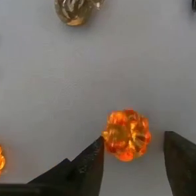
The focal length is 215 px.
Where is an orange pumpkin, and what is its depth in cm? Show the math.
Pixel: (126, 134)
Edges: (117, 157), (136, 111)
Span in the image = √((136 − 117)² + (157 − 111)²) = 50 px
Physical span ≈ 2.3 cm
Distance from the camera = focal length × physical span ÷ span in the image = 215 × 2.3 ÷ 50 = 9.9 cm
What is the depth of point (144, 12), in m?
0.10
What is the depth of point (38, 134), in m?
0.11
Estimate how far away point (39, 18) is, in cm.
10.6
